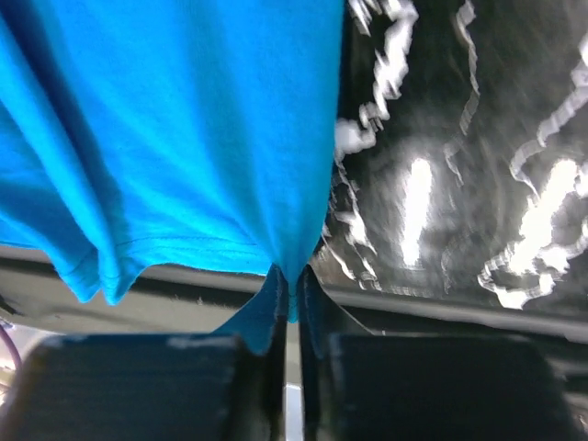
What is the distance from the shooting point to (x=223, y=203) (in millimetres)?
128

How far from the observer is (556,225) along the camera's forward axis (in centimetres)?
10.7

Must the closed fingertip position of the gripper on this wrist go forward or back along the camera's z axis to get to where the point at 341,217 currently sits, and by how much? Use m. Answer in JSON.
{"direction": "back", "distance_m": 0.021}

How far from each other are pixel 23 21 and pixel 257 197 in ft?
0.27

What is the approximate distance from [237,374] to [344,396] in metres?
0.01

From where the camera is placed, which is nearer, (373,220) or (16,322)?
(373,220)

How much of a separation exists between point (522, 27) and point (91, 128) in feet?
0.41

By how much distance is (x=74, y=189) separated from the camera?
13.3 cm

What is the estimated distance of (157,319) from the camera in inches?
10.10

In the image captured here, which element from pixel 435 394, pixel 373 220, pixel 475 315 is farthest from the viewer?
pixel 475 315

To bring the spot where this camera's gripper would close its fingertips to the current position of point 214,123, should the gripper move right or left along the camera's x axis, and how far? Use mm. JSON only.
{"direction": "left", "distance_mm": 23}

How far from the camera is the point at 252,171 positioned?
0.375 ft

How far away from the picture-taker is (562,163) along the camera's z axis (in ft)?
0.30

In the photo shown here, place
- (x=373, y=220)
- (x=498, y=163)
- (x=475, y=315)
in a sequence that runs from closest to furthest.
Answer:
(x=498, y=163) → (x=373, y=220) → (x=475, y=315)

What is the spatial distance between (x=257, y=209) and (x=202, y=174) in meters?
0.02

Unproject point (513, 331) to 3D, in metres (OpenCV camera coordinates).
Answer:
(0.095, 0.047, 0.157)

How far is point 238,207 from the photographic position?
12.6 cm

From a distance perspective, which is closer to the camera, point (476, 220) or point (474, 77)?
point (474, 77)

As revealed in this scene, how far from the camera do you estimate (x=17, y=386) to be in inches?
1.25

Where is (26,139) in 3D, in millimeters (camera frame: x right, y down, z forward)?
(-100, -32, 131)

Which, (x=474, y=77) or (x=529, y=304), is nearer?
(x=474, y=77)

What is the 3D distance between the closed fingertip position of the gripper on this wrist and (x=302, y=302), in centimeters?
4.9

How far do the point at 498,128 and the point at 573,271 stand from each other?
0.07 m

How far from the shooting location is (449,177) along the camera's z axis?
0.339ft

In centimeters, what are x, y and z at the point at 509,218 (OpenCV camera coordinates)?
(6.5, -0.2, 10.9)

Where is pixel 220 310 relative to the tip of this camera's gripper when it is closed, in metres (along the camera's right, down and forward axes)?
(-0.045, 0.033, 0.068)

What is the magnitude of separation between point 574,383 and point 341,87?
0.605ft
